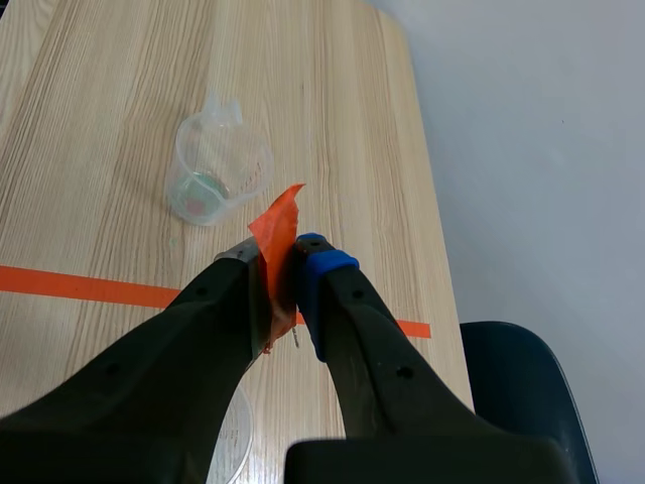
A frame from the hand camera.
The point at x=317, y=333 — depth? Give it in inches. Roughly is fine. The camera is 4 inches from the point at x=317, y=333.
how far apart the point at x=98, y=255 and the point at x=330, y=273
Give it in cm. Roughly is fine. 32 centimeters
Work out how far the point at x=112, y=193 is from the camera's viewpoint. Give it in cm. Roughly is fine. Somewhere near 38 centimeters.
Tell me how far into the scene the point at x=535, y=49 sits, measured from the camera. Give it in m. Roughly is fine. Around 0.75 meters.
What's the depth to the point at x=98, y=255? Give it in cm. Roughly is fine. Close to 35 centimeters.
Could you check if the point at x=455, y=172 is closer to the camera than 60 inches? yes
